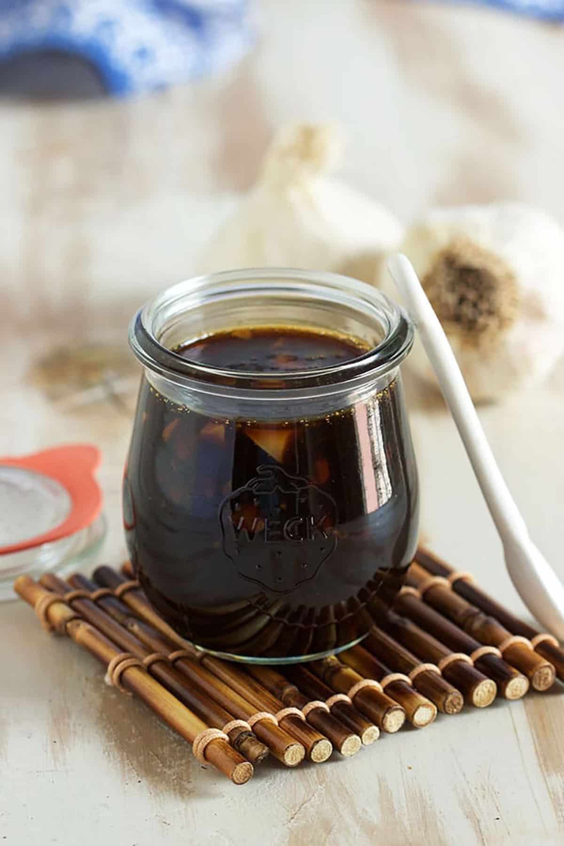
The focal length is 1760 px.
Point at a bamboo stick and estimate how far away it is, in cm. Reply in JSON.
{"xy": [239, 683], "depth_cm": 43.0}
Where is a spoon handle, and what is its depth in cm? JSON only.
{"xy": [459, 403], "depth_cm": 43.3}
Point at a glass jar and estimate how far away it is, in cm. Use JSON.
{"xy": [272, 468], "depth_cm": 40.5}
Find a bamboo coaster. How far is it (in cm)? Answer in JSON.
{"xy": [138, 681], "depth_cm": 43.1}
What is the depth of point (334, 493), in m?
0.409
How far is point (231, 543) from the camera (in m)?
0.410
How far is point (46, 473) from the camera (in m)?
0.509
